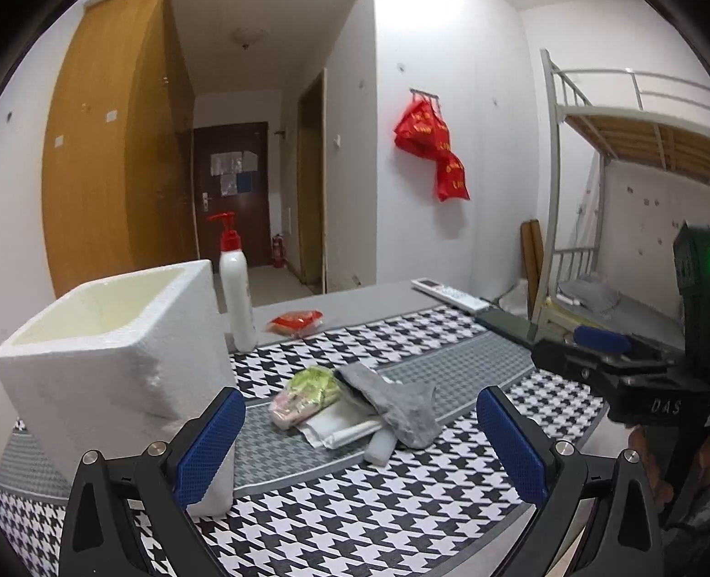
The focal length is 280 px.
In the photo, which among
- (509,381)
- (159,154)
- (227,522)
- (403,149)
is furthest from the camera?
(159,154)

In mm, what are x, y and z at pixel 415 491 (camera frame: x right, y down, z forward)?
(48, 163, 179)

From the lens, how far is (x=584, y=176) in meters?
1.50

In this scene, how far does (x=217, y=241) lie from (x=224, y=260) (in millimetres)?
3602

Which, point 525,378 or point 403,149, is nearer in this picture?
point 525,378

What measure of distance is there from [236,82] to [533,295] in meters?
4.07

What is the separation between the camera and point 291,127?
2776 millimetres

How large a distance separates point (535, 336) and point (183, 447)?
473 millimetres

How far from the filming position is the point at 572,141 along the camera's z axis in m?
1.50

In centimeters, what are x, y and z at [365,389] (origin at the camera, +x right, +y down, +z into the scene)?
(0.9, 9.0, 24.0)

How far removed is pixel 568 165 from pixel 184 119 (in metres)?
3.72

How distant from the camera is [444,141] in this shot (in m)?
1.31

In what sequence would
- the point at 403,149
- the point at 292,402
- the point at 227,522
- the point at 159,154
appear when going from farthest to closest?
1. the point at 159,154
2. the point at 403,149
3. the point at 292,402
4. the point at 227,522

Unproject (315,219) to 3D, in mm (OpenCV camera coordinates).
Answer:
(-404, -712, 2822)

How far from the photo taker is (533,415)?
0.24 meters

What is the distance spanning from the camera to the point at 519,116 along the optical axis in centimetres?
164.7

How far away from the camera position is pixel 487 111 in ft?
4.95

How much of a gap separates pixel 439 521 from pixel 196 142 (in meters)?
4.12

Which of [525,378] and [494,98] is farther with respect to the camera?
[494,98]

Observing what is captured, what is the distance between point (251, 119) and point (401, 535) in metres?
4.16

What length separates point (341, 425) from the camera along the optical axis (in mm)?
247

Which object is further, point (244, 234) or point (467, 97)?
point (244, 234)

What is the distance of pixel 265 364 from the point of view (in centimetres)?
35.7
